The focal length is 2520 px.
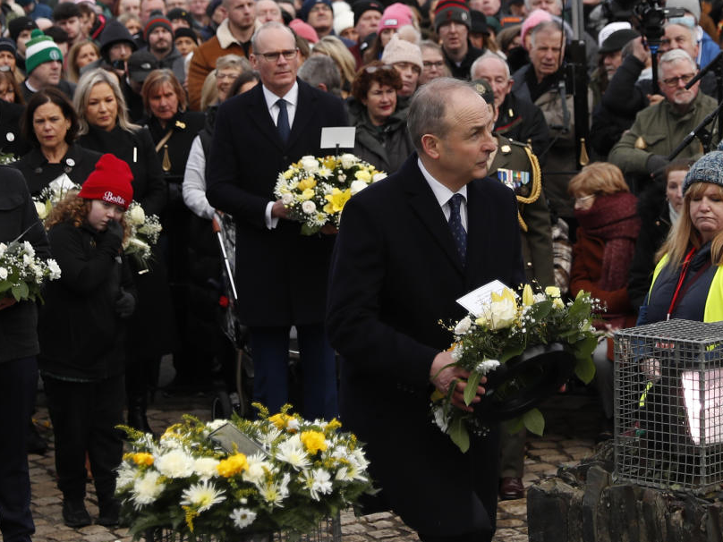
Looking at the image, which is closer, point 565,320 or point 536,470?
point 565,320

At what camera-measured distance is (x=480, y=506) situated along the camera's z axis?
9.05m

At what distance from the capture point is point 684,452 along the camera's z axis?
9.62 metres

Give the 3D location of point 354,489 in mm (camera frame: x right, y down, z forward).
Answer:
(-21, 691, 7946)

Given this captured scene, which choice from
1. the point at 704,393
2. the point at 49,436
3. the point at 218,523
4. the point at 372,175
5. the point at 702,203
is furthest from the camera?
the point at 49,436

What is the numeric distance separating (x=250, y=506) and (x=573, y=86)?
12423mm

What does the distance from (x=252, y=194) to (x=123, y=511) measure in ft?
21.1

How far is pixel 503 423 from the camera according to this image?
8966 millimetres

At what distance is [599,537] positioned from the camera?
9.88 metres

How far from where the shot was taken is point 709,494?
9.64 m

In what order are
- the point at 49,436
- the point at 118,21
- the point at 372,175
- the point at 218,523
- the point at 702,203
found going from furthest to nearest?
the point at 118,21
the point at 49,436
the point at 372,175
the point at 702,203
the point at 218,523

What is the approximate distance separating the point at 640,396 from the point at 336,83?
8.37 m

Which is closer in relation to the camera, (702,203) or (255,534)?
(255,534)

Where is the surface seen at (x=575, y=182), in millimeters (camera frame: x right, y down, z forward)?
(1438, -591, 16887)

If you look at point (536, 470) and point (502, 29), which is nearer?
point (536, 470)

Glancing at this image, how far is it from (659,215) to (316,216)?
127 inches

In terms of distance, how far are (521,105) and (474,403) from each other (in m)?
9.45

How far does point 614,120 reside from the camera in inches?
755

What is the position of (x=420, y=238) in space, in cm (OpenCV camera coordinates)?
(21, -12, 903)

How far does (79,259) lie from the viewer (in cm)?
1338

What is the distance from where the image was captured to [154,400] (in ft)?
61.6

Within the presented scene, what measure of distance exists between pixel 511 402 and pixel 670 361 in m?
1.21

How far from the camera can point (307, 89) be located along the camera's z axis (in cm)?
1450
